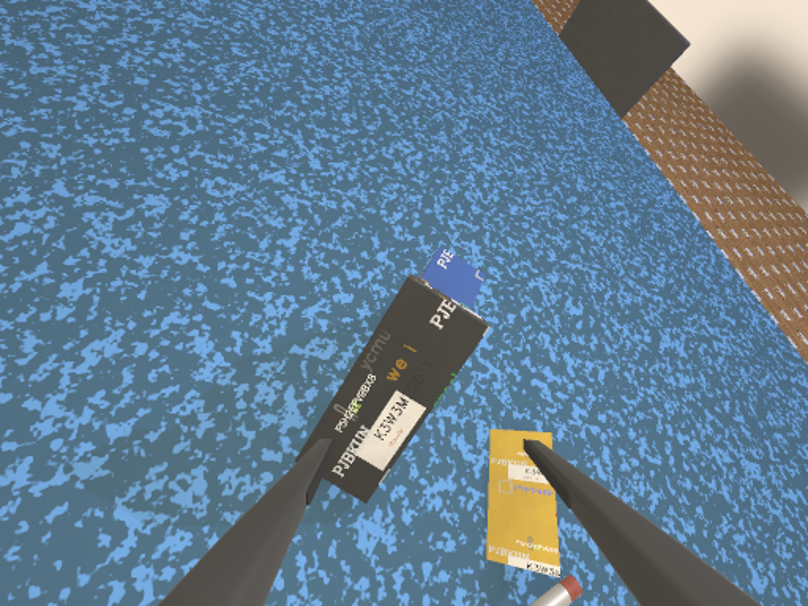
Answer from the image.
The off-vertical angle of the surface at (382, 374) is 45 deg.
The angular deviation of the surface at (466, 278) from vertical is 90 deg.
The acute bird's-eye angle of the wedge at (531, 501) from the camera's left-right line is 80 deg.
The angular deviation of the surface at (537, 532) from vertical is 44 deg.
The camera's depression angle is 57 deg.
